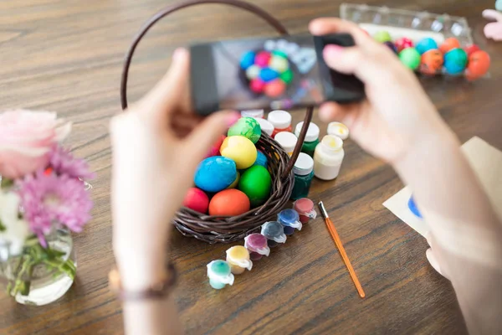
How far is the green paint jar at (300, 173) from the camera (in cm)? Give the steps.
Opposite edges: (303, 152), (299, 198)
True size ≈ 8.8 cm
Apparent size = √((303 - 299)² + (198 - 152)²) = 46 px
Focal length ≈ 420 px
Depth = focal length · true size / apparent size = 420 · 8.8 / 46 = 80.3 cm
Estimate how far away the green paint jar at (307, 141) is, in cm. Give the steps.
Opposite edges: (310, 122), (310, 156)
True size ≈ 7.0 cm
Apparent size = 156 - 122 = 34 px
Depth = focal length · true size / apparent size = 420 · 7.0 / 34 = 86.5 cm
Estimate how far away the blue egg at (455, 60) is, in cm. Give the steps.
Opposite edges: (456, 48), (455, 75)
True size ≈ 7.2 cm
Apparent size = √((456 - 455)² + (75 - 48)²) = 27 px
Depth = focal length · true size / apparent size = 420 · 7.2 / 27 = 112.0 cm
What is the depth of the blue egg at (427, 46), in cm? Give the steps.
Opposite edges: (415, 48), (435, 41)
True size ≈ 5.8 cm
Apparent size = √((435 - 415)² + (48 - 41)²) = 21 px
Depth = focal length · true size / apparent size = 420 · 5.8 / 21 = 116.0 cm
